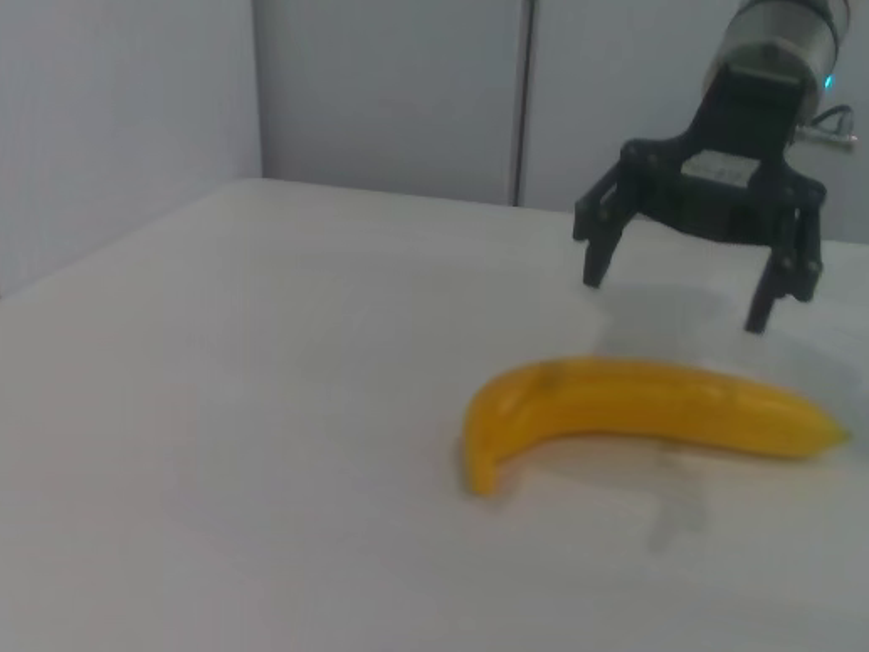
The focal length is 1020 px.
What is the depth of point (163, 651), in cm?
35.6
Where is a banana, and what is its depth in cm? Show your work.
Location: (654, 409)
Endpoints: (461, 434), (795, 395)
Span in the image = sqrt((795 - 461)**2 + (434 - 395)**2) = 336 px
Real span ~ 16.2 cm
Depth = focal length * real span / span in the image = 1020 * 16.2 / 336 = 49.2 cm
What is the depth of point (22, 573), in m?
0.392
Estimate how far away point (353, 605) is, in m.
0.380
